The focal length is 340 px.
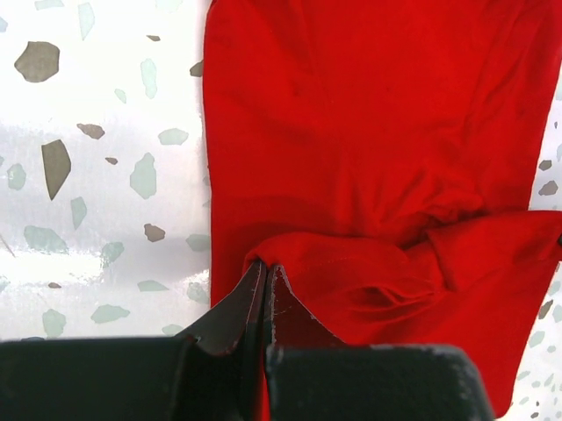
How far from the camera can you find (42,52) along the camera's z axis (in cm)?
14.5

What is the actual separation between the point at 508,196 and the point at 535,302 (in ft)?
0.257

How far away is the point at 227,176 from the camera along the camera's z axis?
176 millimetres

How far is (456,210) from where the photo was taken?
0.760 feet

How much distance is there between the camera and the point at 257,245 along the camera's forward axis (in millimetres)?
186

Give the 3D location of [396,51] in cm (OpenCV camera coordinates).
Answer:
(6.3, -9.3, 19.5)

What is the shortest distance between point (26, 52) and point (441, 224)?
0.798ft

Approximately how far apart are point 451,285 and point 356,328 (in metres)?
0.067

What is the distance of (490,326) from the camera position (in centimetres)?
24.5

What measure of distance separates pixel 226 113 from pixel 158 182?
0.158 feet

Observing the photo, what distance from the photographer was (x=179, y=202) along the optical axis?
17.6cm

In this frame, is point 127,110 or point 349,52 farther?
point 349,52

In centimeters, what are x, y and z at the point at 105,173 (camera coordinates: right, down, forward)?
(-8.6, -1.9, 16.1)

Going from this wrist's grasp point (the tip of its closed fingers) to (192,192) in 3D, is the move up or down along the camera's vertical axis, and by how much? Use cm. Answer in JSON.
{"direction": "up", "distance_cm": 3.5}

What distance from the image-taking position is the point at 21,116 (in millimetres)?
146

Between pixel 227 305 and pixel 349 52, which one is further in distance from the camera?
pixel 349 52

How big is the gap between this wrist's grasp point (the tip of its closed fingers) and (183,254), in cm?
5.7

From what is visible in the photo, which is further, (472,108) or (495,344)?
(495,344)

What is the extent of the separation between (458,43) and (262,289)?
199mm

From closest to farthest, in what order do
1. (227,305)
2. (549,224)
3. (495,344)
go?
(227,305) < (549,224) < (495,344)

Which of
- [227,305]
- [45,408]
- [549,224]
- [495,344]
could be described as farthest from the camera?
[495,344]

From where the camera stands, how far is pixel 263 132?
0.176 meters

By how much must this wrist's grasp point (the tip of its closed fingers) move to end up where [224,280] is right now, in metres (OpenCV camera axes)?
(-0.026, 0.012, 0.040)

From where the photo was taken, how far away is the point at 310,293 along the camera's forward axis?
0.197 m

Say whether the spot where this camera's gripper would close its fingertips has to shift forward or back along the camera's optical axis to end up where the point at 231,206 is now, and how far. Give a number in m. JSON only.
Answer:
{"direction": "forward", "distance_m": 0.031}

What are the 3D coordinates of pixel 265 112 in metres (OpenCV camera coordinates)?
(-0.011, -0.051, 0.173)

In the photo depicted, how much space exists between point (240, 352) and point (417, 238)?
0.191 metres
